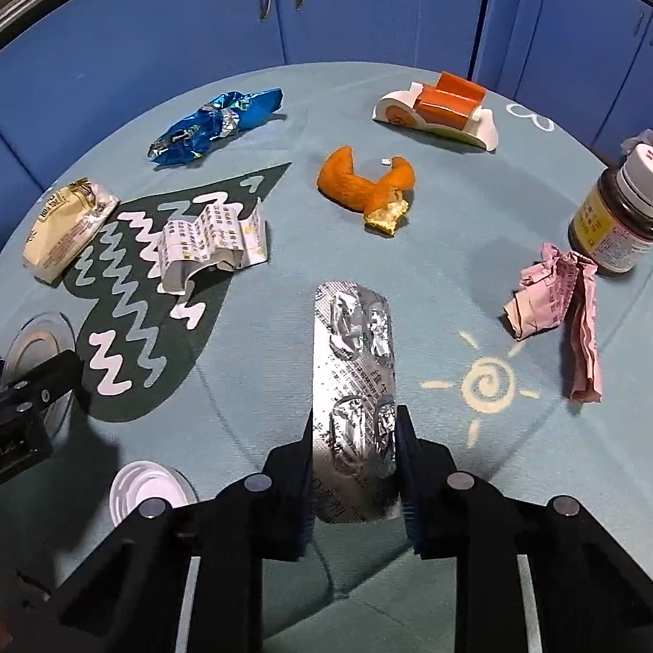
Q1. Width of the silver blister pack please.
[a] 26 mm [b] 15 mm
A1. a

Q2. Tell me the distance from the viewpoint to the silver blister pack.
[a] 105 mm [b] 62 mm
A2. a

